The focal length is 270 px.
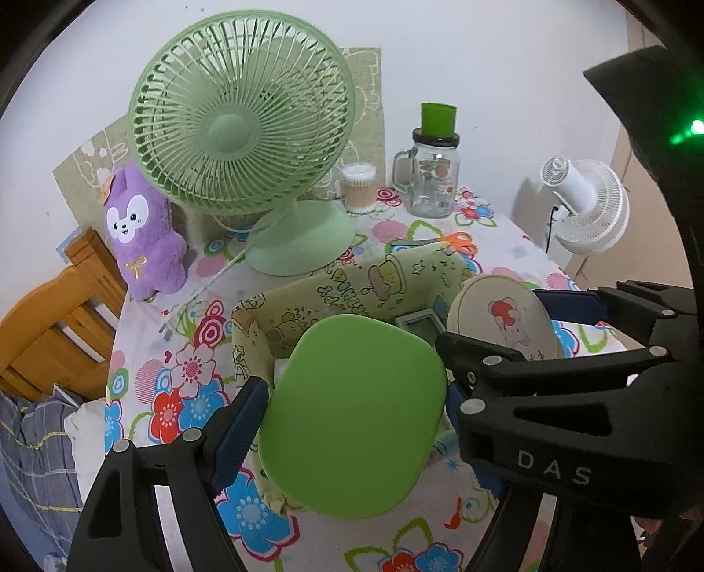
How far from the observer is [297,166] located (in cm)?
22.0

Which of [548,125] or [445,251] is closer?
[445,251]

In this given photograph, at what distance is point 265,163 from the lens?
20.2 centimetres

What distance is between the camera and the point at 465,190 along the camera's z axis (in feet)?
1.580

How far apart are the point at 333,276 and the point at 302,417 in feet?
0.431

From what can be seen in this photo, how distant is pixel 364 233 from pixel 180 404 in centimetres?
34.6

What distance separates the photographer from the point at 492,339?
12.7 cm

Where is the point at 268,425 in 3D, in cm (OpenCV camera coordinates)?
(-3.7, 5.0, 10.3)

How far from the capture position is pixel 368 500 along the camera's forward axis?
89 mm

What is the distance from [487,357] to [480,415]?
0.101 ft

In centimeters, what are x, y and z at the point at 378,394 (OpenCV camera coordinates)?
(1.0, 3.7, 10.9)

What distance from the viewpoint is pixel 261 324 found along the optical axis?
218 mm

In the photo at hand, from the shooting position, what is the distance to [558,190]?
47.2 centimetres

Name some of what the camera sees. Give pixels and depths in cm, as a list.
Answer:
- yellow cartoon-print fabric box [335,291]: 22.2 cm

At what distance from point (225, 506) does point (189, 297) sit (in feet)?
0.965

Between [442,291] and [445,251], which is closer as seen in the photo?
[445,251]

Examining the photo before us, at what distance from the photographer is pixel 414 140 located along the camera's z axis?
13.16 inches

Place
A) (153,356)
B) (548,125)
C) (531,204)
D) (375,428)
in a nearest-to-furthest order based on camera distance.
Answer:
(375,428) → (153,356) → (548,125) → (531,204)
